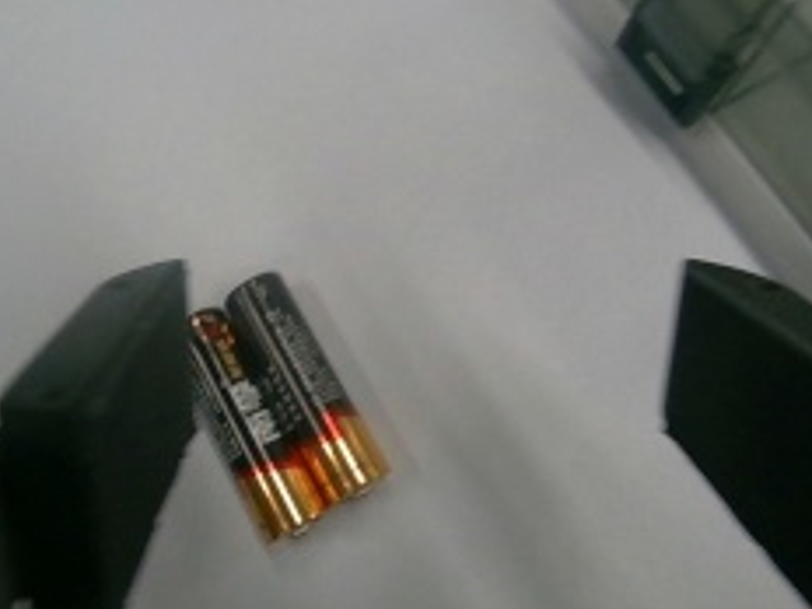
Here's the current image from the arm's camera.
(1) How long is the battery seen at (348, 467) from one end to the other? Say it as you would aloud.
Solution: forty-nine millimetres
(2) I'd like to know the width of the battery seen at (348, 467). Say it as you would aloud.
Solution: eleven millimetres
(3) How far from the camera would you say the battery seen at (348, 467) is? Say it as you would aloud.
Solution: one hundred fifty millimetres
